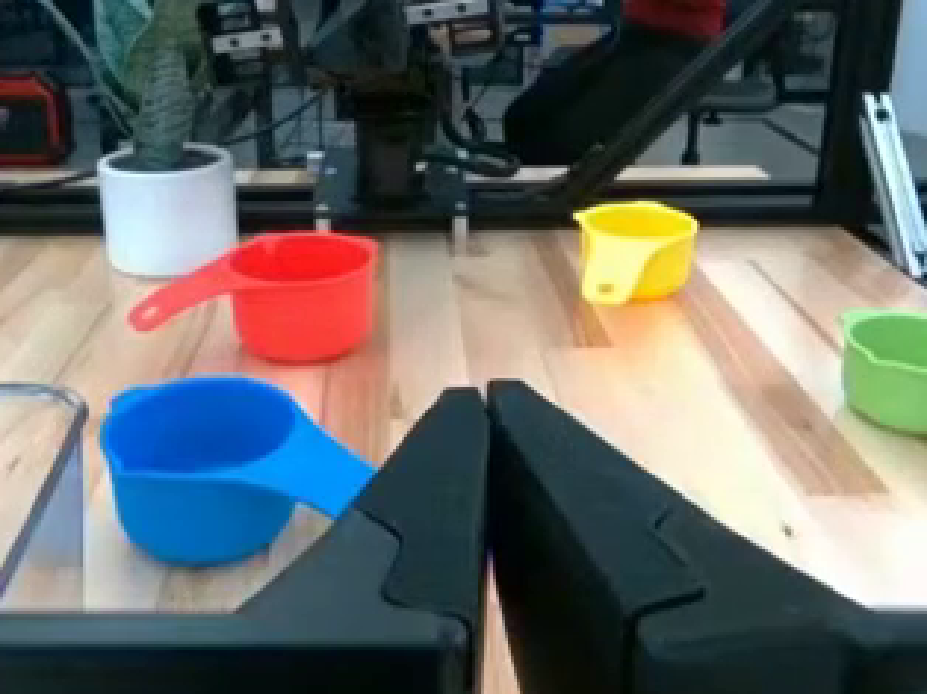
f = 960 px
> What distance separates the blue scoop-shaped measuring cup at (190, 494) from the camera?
35.7 centimeters
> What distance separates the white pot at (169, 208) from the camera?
65.4 centimeters
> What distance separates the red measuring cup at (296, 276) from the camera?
57.9 centimeters
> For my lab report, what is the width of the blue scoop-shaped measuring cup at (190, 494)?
8.6 centimeters
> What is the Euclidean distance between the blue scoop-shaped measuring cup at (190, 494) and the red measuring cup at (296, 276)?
23.6 centimeters
